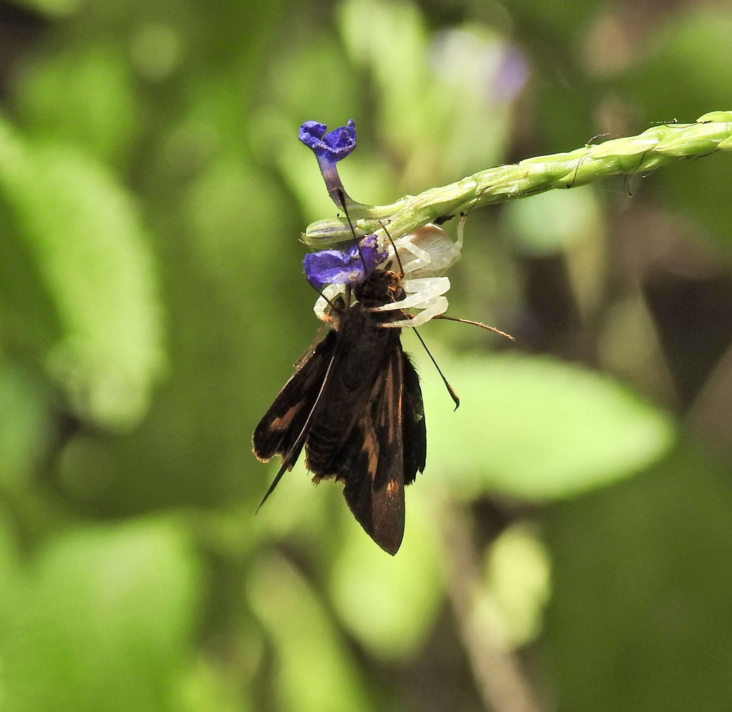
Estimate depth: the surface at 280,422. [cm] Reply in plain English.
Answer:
Seen from the camera, the surface at 280,422 lies at a depth of 10 centimetres.
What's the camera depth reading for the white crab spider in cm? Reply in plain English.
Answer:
The white crab spider is at a depth of 10 centimetres.
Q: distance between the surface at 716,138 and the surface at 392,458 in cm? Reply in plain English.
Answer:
The distance of the surface at 716,138 from the surface at 392,458 is about 4 centimetres.
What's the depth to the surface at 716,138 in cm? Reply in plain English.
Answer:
The surface at 716,138 lies at roughly 9 centimetres from the camera.
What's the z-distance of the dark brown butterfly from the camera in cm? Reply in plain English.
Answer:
The dark brown butterfly sits 10 centimetres from the camera.
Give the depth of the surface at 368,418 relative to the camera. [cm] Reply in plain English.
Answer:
From the viewpoint of this photo, the surface at 368,418 is 10 centimetres away.
